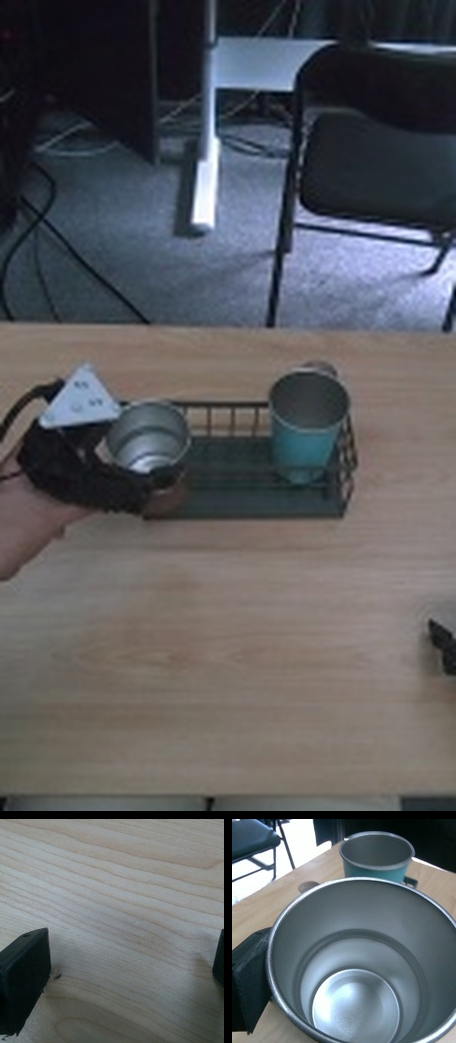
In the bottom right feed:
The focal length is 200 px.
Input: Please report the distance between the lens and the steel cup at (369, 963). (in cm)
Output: I'd estimate 13 cm.
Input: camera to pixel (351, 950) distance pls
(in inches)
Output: Its depth is about 5 in.
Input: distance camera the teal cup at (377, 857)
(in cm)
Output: The camera is 27 cm from the teal cup at (377, 857).
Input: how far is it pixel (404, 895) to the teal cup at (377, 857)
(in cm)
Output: My estimate is 19 cm.
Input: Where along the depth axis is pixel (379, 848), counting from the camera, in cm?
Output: 27 cm from the camera.
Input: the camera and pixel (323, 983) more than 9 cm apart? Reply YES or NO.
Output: YES
